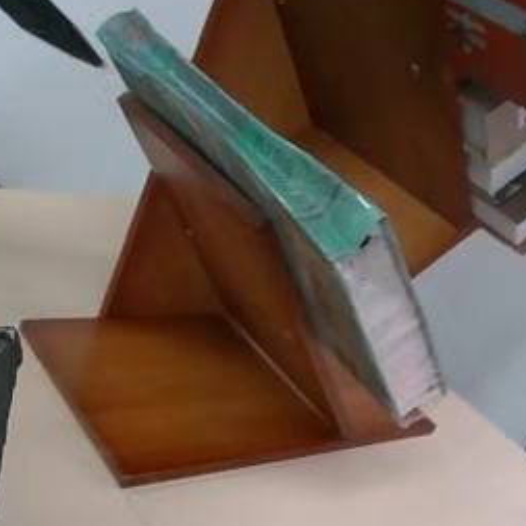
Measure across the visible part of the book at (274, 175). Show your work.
Actual size: about 21.7 cm
Edge pixels: (182, 54), (440, 391)
Size in pixels = sqrt((440 - 182)^2 + (391 - 54)^2) = 424 px
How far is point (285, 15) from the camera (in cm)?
53.1
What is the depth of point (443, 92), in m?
0.43
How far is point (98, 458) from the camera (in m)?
0.47
